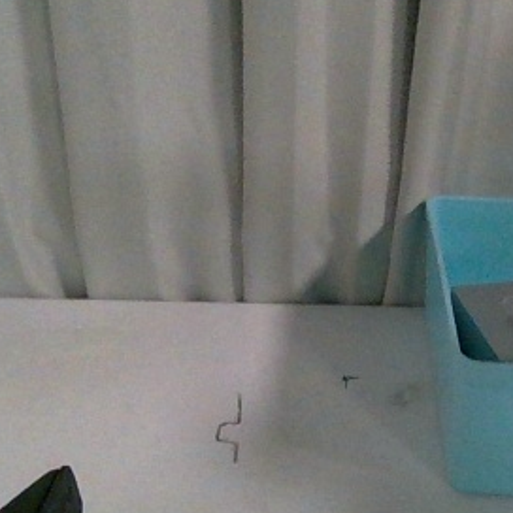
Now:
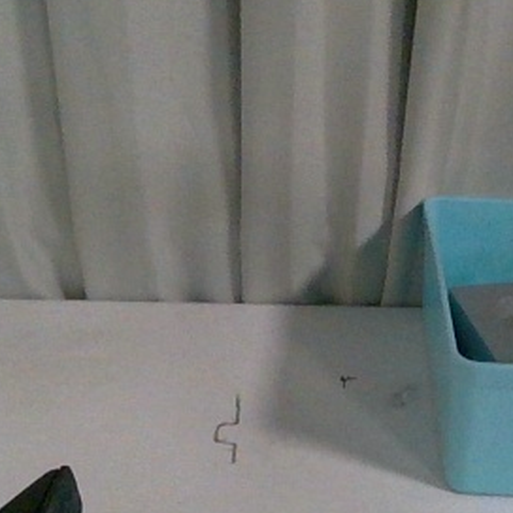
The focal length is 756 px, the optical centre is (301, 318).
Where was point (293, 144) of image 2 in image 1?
[295, 143]
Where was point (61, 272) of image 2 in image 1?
[62, 271]
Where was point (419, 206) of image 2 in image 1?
[421, 205]
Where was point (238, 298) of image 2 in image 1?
[240, 298]
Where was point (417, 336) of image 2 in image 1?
[419, 335]
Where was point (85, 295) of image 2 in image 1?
[87, 294]
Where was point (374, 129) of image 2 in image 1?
[376, 128]
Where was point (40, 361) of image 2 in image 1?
[41, 360]
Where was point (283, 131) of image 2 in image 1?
[286, 130]
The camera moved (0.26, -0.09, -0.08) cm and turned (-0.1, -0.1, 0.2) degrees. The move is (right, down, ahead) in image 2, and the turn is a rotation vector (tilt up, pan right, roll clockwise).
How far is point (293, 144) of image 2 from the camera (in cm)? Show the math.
Match in image 1: (295, 143)
Lens distortion: small
Corrected for the turn = (295, 143) rotated by (0.1, 0.1, -0.2) degrees = (296, 142)
Disparity in x = 296 - 293 = 3 px, too small to triangulate
Depth by eye ~ 56.3 cm
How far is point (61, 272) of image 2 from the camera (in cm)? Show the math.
Match in image 1: (62, 271)
Lens distortion: small
Corrected for the turn = (62, 271) rotated by (0.1, 0.1, -0.2) degrees = (63, 271)
Disparity in x = 63 - 61 = 2 px, too small to triangulate
Depth by eye ~ 65.0 cm
